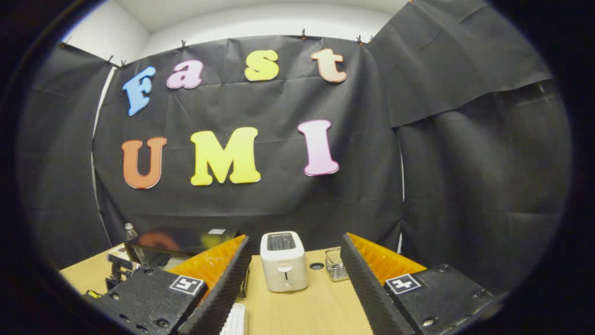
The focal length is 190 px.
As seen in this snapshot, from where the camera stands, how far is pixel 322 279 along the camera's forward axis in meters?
0.559

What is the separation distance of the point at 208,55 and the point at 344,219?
131.0cm

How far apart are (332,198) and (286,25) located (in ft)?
4.301

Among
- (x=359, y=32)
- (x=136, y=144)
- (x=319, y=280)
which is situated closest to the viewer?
(x=319, y=280)

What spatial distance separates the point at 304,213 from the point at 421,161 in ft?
2.068

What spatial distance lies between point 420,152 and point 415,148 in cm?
3.7

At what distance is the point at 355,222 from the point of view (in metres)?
0.875

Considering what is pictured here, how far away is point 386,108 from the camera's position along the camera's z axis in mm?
898

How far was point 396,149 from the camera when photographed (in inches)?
34.89

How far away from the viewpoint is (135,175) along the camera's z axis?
2.336 feet

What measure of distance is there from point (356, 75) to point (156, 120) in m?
1.142

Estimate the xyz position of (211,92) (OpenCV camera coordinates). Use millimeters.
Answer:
(-459, -455, 847)

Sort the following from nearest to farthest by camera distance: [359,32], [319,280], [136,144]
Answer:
[319,280], [136,144], [359,32]

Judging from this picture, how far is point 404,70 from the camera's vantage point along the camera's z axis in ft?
2.301

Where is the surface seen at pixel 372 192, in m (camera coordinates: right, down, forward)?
(0.378, 0.145, 0.881)

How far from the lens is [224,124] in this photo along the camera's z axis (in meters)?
0.857

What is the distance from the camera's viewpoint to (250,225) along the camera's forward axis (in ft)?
2.742

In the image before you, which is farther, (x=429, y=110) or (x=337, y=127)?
(x=337, y=127)

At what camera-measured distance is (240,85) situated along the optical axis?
0.872 metres

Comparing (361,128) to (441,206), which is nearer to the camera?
(441,206)

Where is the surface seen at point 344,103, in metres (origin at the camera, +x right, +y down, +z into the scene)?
(0.246, -0.368, 0.882)

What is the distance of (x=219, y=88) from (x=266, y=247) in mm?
895
